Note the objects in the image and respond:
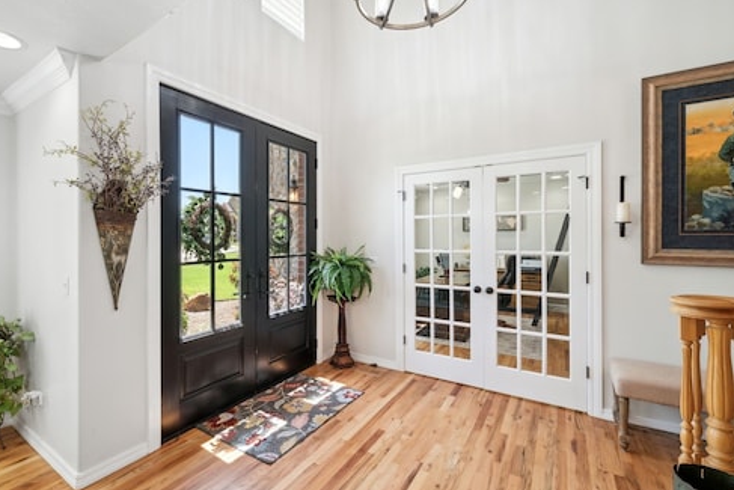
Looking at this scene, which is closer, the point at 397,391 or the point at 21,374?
the point at 21,374

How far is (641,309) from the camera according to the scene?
280 cm

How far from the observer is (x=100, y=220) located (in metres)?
1.92

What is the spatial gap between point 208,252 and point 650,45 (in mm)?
3634

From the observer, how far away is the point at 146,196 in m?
2.02

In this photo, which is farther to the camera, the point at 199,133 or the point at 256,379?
the point at 256,379

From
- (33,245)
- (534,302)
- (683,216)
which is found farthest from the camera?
(534,302)

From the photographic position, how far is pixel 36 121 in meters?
2.18

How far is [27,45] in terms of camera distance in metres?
1.76

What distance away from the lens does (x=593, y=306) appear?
2929 mm

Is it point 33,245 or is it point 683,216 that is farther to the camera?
point 683,216

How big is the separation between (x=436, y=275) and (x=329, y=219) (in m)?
1.35

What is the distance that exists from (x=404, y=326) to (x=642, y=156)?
244 cm

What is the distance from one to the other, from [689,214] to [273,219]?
3.21 meters

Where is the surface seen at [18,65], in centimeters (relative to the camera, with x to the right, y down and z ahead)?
(-208, -107, 195)

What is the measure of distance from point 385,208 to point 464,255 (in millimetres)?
974

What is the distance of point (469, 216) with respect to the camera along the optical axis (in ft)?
11.1

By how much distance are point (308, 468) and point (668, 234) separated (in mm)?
2958

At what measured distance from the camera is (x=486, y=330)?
333cm

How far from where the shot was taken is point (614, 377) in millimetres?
2574

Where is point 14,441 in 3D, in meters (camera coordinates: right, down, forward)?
(-2.47, 1.37, 2.29)

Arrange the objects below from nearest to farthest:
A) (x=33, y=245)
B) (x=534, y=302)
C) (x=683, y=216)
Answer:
1. (x=33, y=245)
2. (x=683, y=216)
3. (x=534, y=302)

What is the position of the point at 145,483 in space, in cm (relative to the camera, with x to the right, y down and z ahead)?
(-128, 137, 194)
